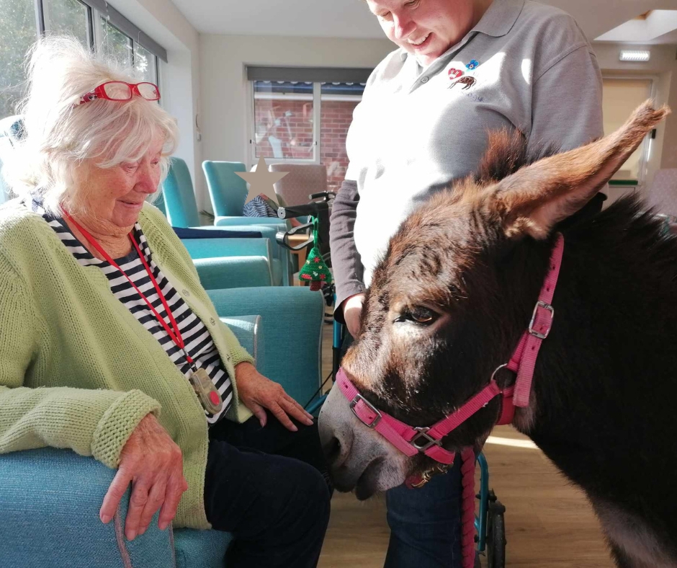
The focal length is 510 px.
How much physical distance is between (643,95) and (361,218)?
1007 cm

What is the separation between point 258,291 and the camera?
2.00m

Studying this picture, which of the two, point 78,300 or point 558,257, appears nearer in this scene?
point 558,257

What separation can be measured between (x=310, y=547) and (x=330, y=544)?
0.79 meters

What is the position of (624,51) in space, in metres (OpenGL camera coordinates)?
(4.75, 3.87, -8.54)

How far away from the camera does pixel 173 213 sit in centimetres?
434

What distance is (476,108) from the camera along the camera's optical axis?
1.05 m

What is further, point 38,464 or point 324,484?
point 324,484

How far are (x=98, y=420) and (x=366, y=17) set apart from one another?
300 inches

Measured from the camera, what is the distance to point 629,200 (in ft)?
2.76

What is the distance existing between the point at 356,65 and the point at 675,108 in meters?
5.71

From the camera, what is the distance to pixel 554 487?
2.20 m

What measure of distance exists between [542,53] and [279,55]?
827cm

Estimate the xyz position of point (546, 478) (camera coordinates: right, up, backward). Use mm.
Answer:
(917, -860, -2264)

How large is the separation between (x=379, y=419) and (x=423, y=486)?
314 millimetres

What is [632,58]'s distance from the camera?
8586 millimetres

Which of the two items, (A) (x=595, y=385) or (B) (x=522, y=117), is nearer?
(A) (x=595, y=385)

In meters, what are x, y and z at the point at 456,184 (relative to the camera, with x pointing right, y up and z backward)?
(0.22, 0.18, -0.94)

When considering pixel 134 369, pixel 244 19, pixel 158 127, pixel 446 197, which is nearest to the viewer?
pixel 446 197

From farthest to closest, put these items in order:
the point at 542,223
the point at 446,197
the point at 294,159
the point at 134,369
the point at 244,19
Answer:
the point at 294,159
the point at 244,19
the point at 134,369
the point at 446,197
the point at 542,223

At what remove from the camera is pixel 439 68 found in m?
1.14

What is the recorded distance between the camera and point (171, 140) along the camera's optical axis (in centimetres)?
142

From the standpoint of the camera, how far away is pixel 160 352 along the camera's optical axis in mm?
1137
